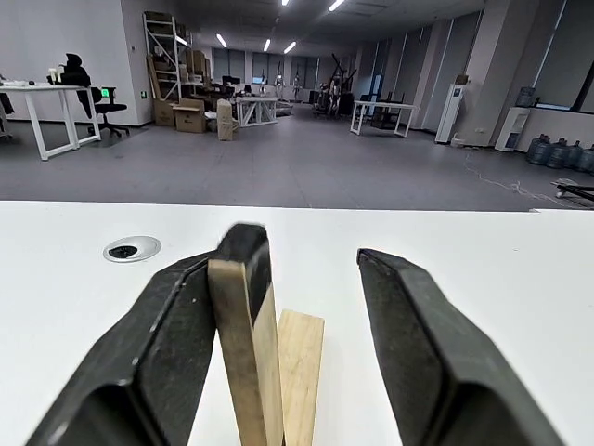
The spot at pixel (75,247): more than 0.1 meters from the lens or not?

yes

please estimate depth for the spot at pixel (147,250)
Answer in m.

Approximately 0.327 meters.

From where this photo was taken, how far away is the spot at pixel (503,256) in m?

Around 0.390 meters.

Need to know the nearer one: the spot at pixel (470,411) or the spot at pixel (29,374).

The spot at pixel (470,411) is closer.

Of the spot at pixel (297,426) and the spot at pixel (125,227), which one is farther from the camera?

The spot at pixel (125,227) is the farther one.

